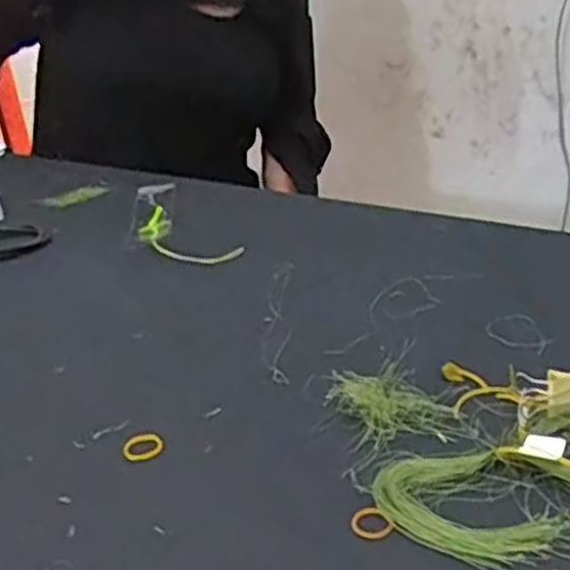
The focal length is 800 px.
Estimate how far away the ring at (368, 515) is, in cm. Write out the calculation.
Edges: (350, 525), (394, 525)
True span ≈ 2.2 cm
Span in the image = 394 - 350 = 44 px
Distance from the camera = focal length · true span / span in the image = 800 · 2.2 / 44 = 40.0 cm
